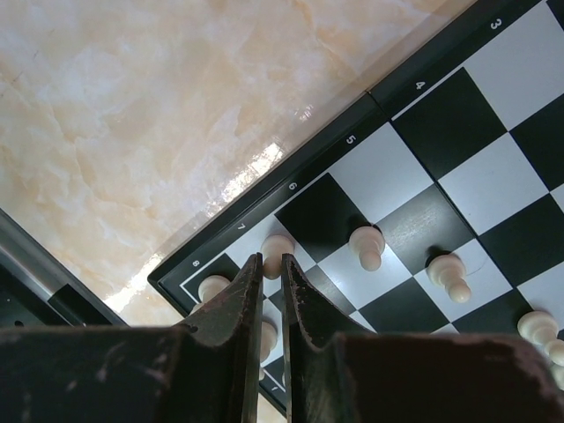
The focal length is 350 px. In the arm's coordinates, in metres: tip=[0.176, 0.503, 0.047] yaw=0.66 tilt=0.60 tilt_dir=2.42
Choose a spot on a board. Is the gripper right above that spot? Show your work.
Board: at (443, 159)
Where the gripper would land: (277, 249)
Error right in the picture ~ 0.069 m
Error up in the picture ~ 0.044 m
Picture right, in the arm's axes = (cos(yaw), sin(yaw)) = (cos(0.66), sin(0.66)) = (0.790, 0.613)
Picture up, in the arm's axes = (-sin(yaw), cos(yaw)) = (-0.613, 0.790)
Move = error right * picture right + error up * picture up = 0.069 * (0.790, 0.613) + 0.044 * (-0.613, 0.790) = (0.028, 0.077) m
Goal = tip + move = (0.176, 0.503) + (0.028, 0.077) = (0.204, 0.580) m
Length of the move = sqrt(0.028**2 + 0.077**2) = 0.082 m
Lined up (within 0.02 m)? 0.082 >= 0.02, so no
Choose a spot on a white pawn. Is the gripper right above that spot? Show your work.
White pawn: at (445, 270)
Where the gripper would land: (277, 249)
Error right in the picture ~ 0.075 m
Error up in the picture ~ -0.003 m
Picture right, in the arm's axes = (cos(yaw), sin(yaw)) = (cos(0.66), sin(0.66)) = (0.790, 0.613)
Picture up, in the arm's axes = (-sin(yaw), cos(yaw)) = (-0.613, 0.790)
Move = error right * picture right + error up * picture up = 0.075 * (0.790, 0.613) + (-0.003) * (-0.613, 0.790) = (0.061, 0.044) m
Goal = tip + move = (0.176, 0.503) + (0.061, 0.044) = (0.237, 0.547) m
Length of the move = sqrt(0.061**2 + 0.044**2) = 0.075 m
Lined up (within 0.02 m)? 0.075 >= 0.02, so no
